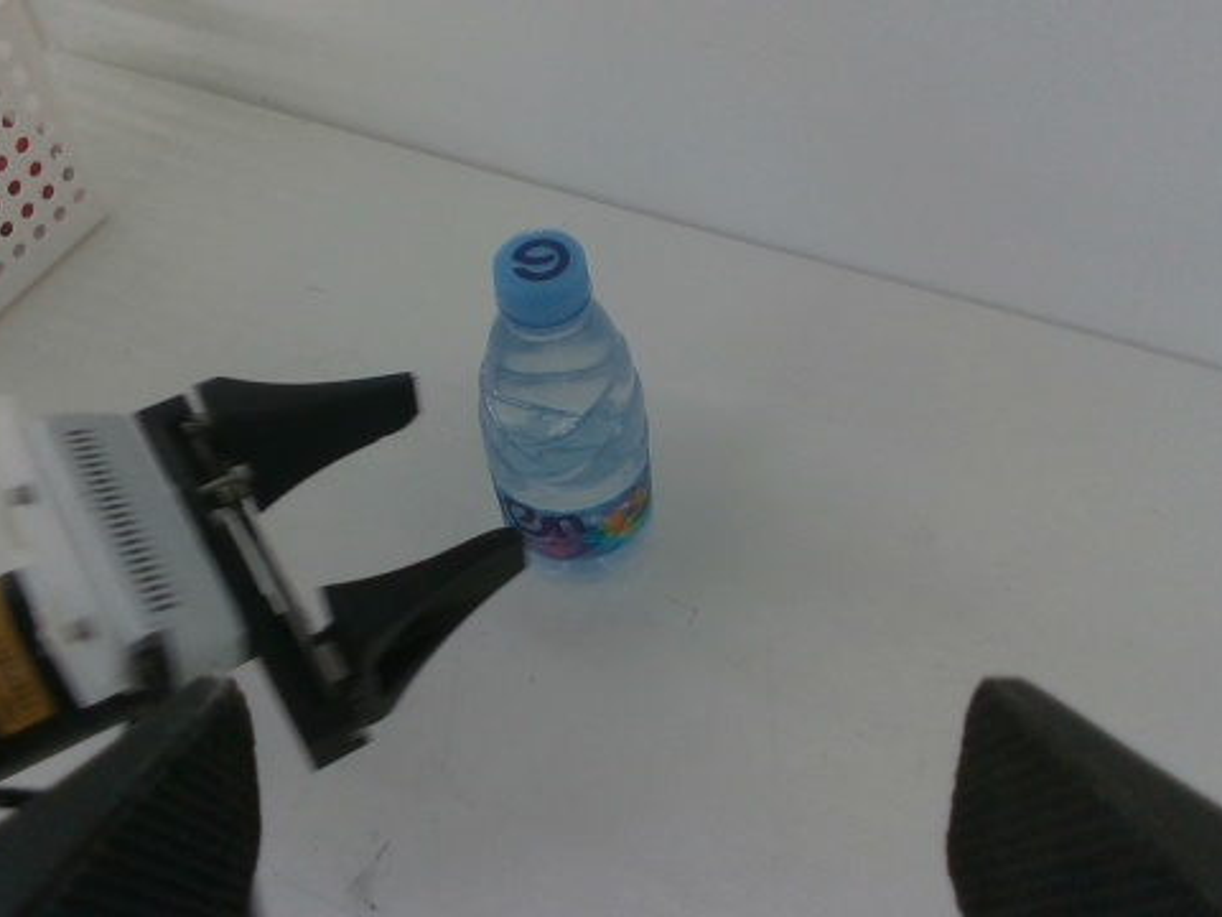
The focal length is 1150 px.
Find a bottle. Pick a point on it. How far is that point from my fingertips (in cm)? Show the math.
Where the fingertips would meet: pixel (606, 764), depth ≈ 11.9 cm
Bottle: pixel (561, 393), depth ≈ 40.6 cm
Forward = object depth - fingertip depth = 40.6 - 11.9 = 28.7 cm
Right of the fingertips ≈ 0.0 cm
Down from the fingertips ≈ -5.4 cm
Straight-line distance = sqrt(forward^2 + right^2 + down^2) = sqrt(28.7^2 + 0.0^2 + (-5.4)^2) = 29.2 cm
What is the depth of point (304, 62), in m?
0.703
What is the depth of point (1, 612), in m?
0.315
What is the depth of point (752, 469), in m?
0.540
